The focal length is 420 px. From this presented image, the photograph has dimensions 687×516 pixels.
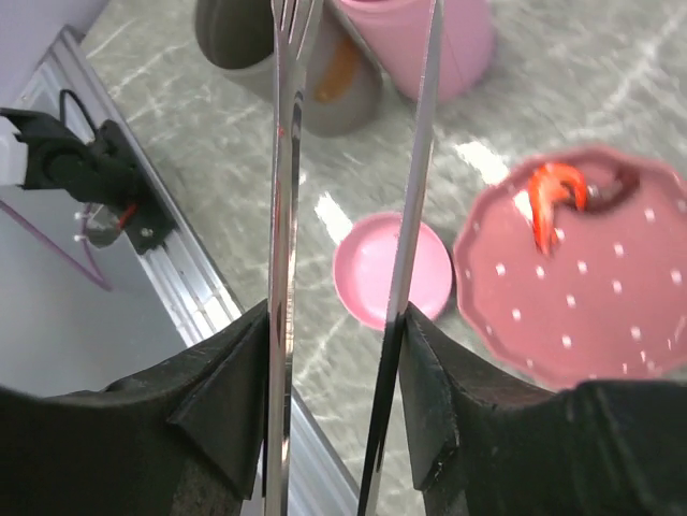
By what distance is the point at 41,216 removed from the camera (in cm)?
64.6

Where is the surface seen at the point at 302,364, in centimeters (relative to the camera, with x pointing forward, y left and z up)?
(45.4, 5.3, -11.7)

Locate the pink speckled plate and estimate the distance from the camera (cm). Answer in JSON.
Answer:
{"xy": [601, 312], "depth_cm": 33.9}

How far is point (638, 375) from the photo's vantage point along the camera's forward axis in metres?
0.32

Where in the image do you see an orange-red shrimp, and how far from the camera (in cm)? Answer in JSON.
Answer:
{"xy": [547, 200], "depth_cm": 34.9}

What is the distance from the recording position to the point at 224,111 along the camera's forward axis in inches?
20.29

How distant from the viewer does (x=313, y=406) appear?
446 mm

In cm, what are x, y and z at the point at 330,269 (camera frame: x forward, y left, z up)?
(44.7, 2.3, -1.4)

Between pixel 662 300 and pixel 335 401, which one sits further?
pixel 335 401

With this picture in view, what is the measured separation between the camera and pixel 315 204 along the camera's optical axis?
0.46 meters

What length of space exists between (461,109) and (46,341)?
0.66 meters

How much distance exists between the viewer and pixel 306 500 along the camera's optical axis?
443 mm

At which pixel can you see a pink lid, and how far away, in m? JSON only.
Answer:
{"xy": [365, 264], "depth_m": 0.418}

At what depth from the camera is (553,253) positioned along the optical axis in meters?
0.35

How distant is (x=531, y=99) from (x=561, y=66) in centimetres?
3.6

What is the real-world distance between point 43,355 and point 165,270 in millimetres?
276

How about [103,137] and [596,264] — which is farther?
[103,137]

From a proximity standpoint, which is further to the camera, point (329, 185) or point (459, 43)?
point (329, 185)

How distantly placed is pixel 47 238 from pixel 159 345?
27.8cm

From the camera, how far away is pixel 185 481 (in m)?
0.07
